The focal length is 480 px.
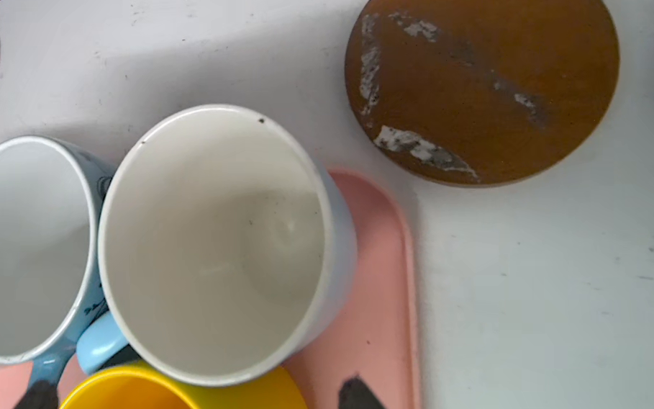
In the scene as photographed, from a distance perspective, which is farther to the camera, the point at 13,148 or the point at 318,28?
the point at 318,28

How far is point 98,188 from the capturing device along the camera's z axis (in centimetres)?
17.0

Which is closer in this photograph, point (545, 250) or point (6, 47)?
point (545, 250)

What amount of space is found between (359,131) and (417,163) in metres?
0.04

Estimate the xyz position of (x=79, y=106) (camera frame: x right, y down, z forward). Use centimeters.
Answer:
(-16.7, -6.0, 29.6)

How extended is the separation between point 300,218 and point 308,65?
79mm

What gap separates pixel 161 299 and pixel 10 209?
0.09 meters

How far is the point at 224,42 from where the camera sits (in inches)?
11.03

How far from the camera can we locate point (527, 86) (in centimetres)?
23.7

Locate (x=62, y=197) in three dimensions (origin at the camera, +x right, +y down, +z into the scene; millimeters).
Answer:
(-133, -1, 223)

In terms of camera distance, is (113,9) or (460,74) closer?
(460,74)

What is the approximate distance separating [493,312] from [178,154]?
0.15m

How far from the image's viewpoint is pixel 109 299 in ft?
0.52

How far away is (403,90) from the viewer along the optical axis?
246 mm

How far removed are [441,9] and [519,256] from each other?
0.359 ft

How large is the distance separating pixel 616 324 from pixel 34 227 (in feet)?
0.83

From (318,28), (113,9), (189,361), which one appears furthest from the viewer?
(113,9)

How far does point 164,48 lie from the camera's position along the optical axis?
288 millimetres

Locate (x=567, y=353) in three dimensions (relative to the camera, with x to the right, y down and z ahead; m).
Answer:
(0.090, 0.052, 0.236)

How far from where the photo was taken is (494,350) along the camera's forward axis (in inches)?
9.46

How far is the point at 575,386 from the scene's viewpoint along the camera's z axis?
0.769ft

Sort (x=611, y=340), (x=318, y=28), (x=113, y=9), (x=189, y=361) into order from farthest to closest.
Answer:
(x=113, y=9) > (x=318, y=28) > (x=611, y=340) > (x=189, y=361)

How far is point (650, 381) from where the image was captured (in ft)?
0.76
